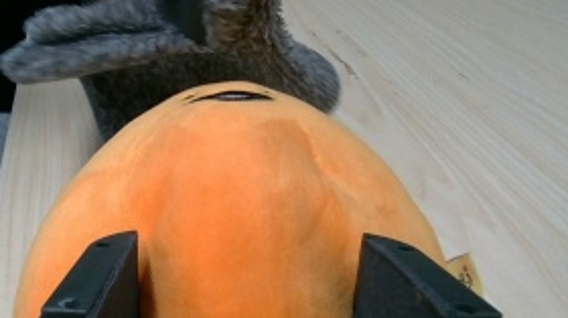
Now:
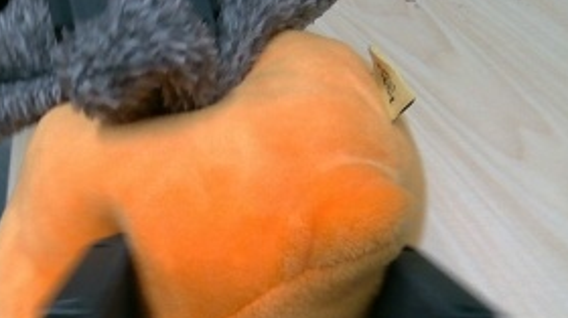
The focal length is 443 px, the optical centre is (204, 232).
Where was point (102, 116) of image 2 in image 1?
moved
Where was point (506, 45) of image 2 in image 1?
[421, 114]
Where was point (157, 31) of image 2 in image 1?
moved
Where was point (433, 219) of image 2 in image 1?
hidden
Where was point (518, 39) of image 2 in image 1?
[431, 110]
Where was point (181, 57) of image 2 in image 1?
moved
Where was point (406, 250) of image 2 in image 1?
on the gripper
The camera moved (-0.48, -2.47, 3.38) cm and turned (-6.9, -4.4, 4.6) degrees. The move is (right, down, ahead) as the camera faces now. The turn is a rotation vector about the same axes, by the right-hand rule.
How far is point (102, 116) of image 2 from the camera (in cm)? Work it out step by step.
In image 1: it moved, so can't triangulate
Estimated depth ≈ 10.5 cm
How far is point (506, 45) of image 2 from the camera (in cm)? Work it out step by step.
In image 1: (421, 114)
Lens distortion: small
With the camera's turn undone = (421, 114) rotated by (6.9, 4.4, -4.6) degrees = (462, 28)
Parallax in x = 462 - 506 = -44 px
Pixels from centre = 462 - 204 = 258 px
Depth = (focal length × move right - pixels from centre × move ahead) / parallax = (443 × (-0.48) - 258 × 3.38) / (-44) = (-212.64 - 872.04) / (-44) = -1084.68 / (-44) = 24.7 cm
